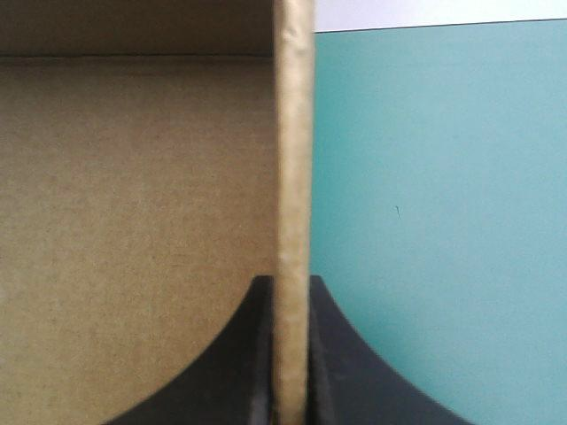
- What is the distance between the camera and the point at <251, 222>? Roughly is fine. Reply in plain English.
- From the look of it, the point at <251, 222> is 17 cm from the camera.
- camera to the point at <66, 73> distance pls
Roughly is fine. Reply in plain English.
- Seen from the camera, the point at <66, 73> lies at a depth of 17 cm.
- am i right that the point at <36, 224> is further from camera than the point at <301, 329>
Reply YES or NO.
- YES
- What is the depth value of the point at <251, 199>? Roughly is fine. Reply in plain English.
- Seen from the camera, the point at <251, 199> lies at a depth of 17 cm.
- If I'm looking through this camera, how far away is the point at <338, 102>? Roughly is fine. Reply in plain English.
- In this image, the depth of the point at <338, 102> is roughly 46 cm.
